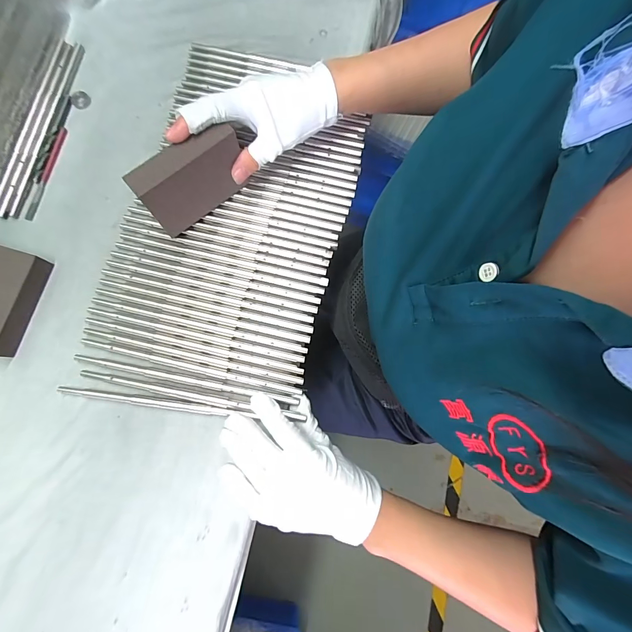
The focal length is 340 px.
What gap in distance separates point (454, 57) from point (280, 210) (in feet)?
0.68

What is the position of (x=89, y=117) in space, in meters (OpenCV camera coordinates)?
(-0.249, -0.218, 0.372)

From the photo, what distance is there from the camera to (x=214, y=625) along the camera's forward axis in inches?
11.01

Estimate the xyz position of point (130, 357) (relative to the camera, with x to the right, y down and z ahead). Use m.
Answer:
(-0.175, 0.040, 0.320)

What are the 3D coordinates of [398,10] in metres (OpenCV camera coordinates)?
(0.115, -0.425, 0.471)

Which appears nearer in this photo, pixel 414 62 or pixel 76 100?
pixel 414 62

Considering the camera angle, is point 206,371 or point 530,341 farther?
point 206,371

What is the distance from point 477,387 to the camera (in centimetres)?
19.2

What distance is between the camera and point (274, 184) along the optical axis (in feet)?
1.16

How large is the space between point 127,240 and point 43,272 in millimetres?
84

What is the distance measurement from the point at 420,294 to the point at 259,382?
0.17 meters

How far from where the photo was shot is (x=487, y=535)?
29.6 cm

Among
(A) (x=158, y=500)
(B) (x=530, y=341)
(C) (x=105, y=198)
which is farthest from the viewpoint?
(C) (x=105, y=198)

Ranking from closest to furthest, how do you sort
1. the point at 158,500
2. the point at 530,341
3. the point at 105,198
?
the point at 530,341 < the point at 158,500 < the point at 105,198

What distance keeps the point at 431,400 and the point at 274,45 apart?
0.41m

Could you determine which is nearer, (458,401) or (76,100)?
(458,401)

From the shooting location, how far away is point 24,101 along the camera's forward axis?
0.36 meters

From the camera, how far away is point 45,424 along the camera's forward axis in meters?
0.31

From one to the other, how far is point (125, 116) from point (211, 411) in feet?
1.10

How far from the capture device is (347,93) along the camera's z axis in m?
0.31

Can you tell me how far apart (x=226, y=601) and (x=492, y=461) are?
250mm

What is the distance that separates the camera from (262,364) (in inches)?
12.59

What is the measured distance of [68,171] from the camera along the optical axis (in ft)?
1.18
